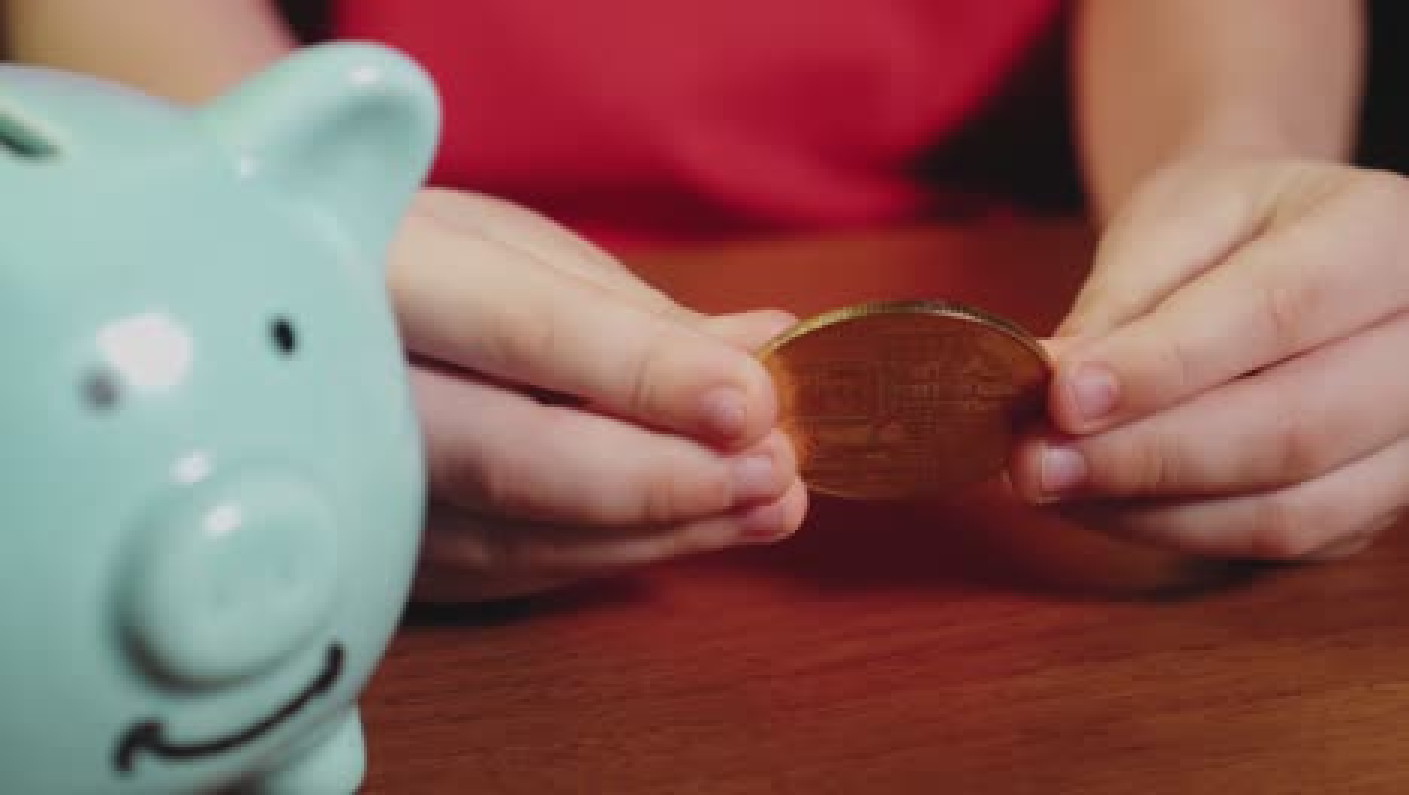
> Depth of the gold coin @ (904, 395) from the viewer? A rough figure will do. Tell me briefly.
Measured from the camera, the gold coin @ (904, 395) is 34 cm away.
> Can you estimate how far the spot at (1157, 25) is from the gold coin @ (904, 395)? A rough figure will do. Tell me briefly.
Measured in 3D, the distance from the gold coin @ (904, 395) to the spot at (1157, 25) is 17 cm.
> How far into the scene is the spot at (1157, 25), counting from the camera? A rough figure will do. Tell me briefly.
The camera sees the spot at (1157, 25) at a depth of 48 cm.
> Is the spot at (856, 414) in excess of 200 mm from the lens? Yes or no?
yes
